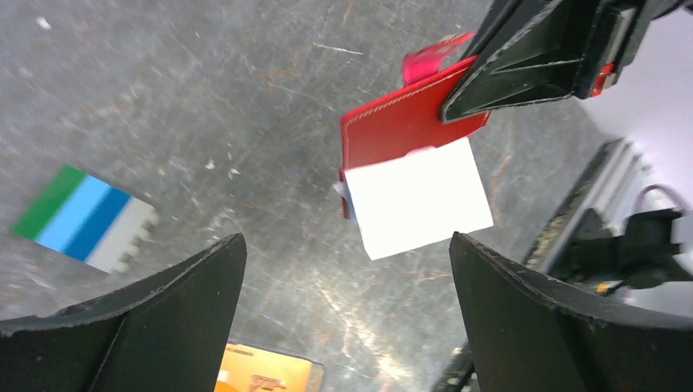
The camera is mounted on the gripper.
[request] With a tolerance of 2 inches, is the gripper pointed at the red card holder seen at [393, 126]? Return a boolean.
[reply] true
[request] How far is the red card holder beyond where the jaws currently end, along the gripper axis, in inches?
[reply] 3.3 inches
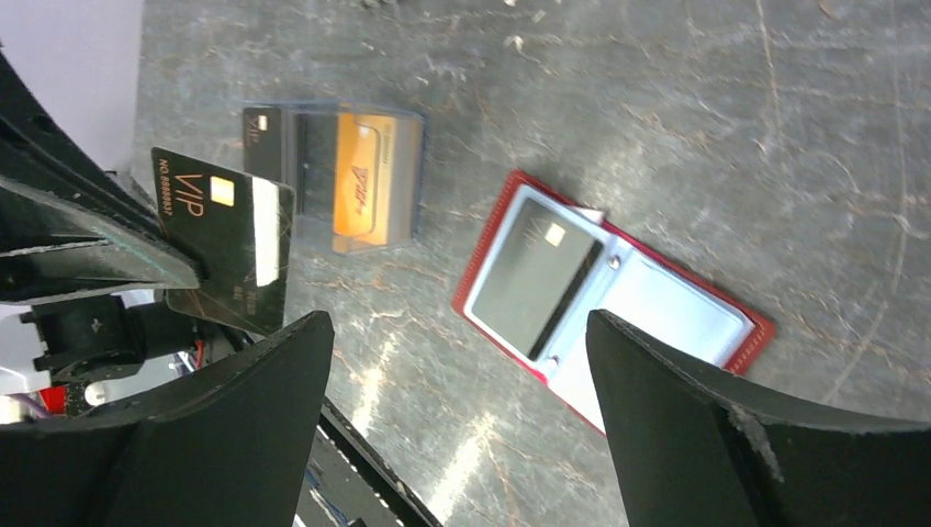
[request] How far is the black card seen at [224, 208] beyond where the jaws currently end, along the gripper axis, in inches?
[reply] 2.0 inches
